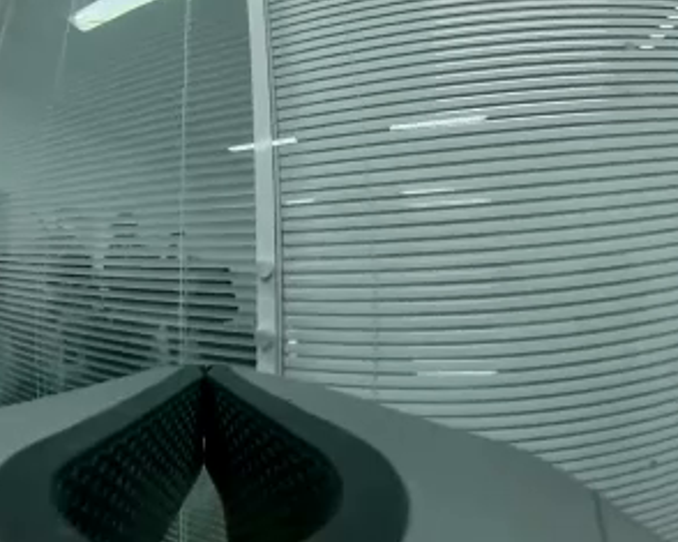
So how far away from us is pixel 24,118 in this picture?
The camera is separated from pixel 24,118 by 53.9cm.
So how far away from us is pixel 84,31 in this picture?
The camera is separated from pixel 84,31 by 51.8cm.
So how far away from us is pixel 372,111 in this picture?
The camera is separated from pixel 372,111 by 47.6cm.
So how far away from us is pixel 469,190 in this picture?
The camera is separated from pixel 469,190 by 46.6cm.
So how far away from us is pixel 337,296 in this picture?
The camera is separated from pixel 337,296 by 49.3cm.
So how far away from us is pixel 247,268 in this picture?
The camera is separated from pixel 247,268 by 51.1cm.
